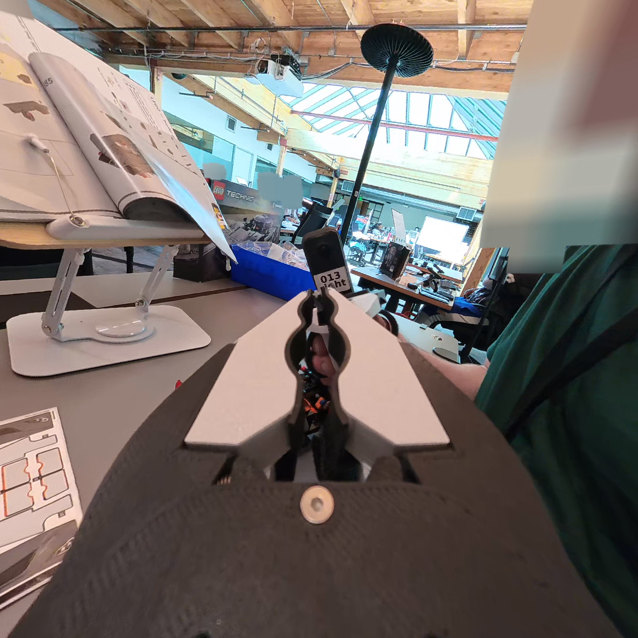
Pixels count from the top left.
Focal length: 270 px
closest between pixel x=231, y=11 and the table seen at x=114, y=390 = table seen at x=114, y=390
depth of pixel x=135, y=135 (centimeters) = 40.4
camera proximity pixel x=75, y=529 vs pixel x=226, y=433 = pixel x=226, y=433
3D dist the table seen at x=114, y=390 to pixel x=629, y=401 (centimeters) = 46.8
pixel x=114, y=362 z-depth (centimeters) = 34.3
